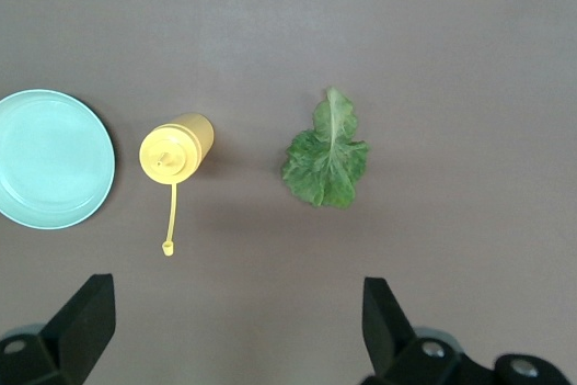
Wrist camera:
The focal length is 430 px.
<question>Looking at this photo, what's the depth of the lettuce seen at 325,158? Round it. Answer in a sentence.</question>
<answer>It's roughly 23 inches from the lens.</answer>
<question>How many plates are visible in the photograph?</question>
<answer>One</answer>
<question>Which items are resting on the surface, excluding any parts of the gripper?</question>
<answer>Plate, yellow squeeze bottle, green leaf</answer>
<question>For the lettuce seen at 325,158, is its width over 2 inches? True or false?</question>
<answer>true</answer>
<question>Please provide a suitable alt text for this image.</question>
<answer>A light turquoise plate, a yellow capped bottle and a green leaf lie on a grey surface, with two black gripper fingers in the foreground.</answer>
